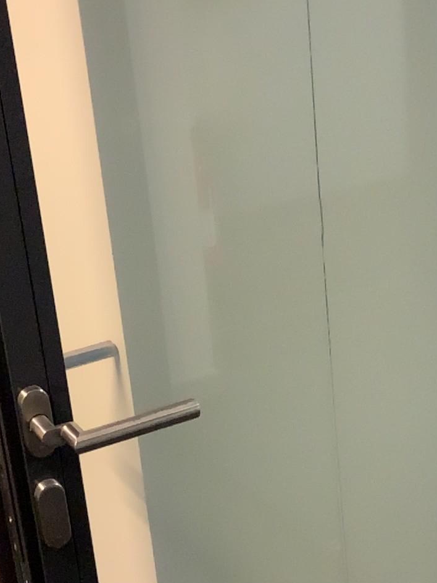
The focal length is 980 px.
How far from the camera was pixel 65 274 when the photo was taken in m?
1.18

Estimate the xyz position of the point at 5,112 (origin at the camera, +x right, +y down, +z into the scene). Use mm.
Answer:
(-190, -160, 871)

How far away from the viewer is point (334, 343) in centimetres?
127

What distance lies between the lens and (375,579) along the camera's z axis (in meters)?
1.38

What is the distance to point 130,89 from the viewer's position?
105 centimetres

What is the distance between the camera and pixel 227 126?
3.69 ft

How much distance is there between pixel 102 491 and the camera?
1160 millimetres

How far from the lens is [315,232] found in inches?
47.9

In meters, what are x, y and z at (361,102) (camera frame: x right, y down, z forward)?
(0.17, -0.23, 1.21)

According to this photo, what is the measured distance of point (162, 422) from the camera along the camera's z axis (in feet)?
2.98

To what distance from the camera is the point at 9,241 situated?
35.4 inches

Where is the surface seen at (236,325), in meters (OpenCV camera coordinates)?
(0.02, 0.04, 1.18)
